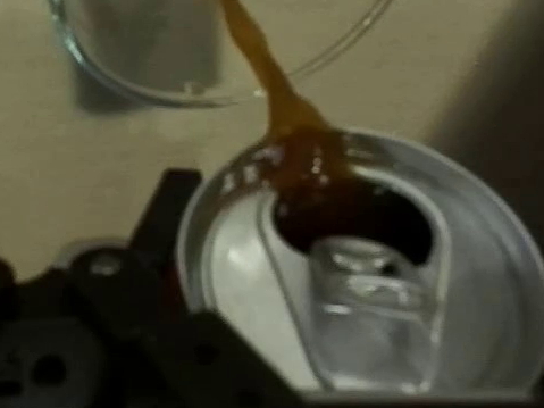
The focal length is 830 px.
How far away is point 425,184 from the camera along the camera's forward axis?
15.4 cm

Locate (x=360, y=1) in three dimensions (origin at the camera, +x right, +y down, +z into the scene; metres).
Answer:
(0.018, -0.041, 0.170)

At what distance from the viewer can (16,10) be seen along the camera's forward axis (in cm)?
31.5

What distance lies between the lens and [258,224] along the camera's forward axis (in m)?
0.150

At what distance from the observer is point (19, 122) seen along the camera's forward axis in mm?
359

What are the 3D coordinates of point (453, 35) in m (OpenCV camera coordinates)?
(0.091, -0.086, 0.433)

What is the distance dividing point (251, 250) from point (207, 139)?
0.273 metres

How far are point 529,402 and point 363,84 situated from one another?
0.341 m

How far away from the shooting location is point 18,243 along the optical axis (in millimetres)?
418

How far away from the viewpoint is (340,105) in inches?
17.22

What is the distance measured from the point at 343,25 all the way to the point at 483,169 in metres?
0.384

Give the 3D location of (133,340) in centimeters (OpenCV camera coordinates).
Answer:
(-1.6, 1.6, 9.9)

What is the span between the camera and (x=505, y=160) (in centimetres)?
54.2

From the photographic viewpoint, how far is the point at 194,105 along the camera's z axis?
0.558ft

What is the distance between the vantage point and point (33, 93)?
0.350 m

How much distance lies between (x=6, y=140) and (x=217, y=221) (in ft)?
0.803

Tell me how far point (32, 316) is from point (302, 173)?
0.196 ft
